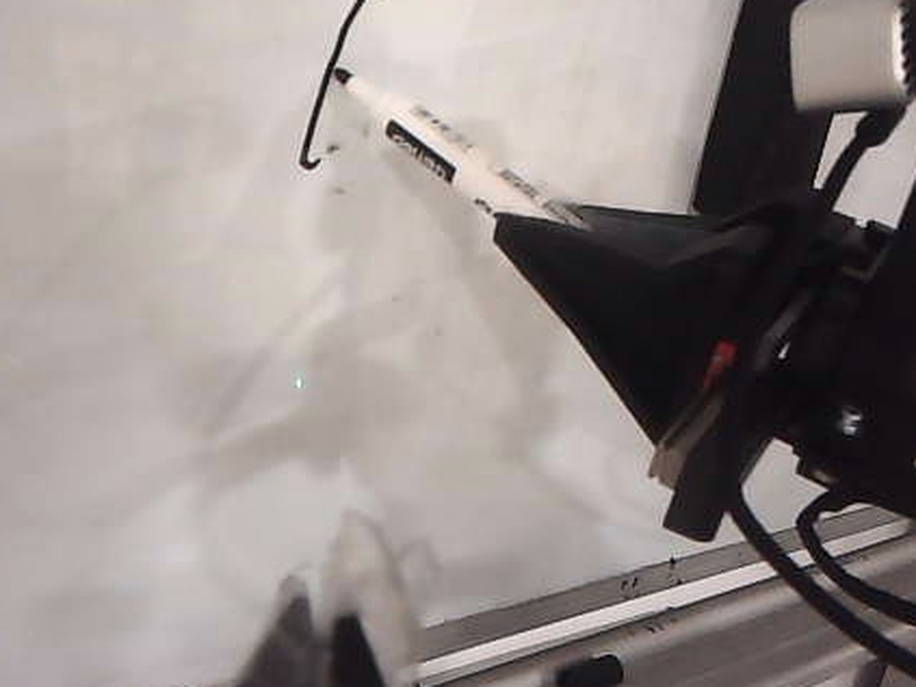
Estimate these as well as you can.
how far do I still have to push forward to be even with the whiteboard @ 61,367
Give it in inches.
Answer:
about 7.4 inches
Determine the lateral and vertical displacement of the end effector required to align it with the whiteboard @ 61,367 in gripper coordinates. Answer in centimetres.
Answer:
left by 10.3 centimetres and down by 10.9 centimetres
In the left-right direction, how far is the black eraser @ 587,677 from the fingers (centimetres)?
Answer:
right by 9.5 centimetres
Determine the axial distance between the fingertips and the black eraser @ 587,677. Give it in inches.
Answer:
about 10.2 inches
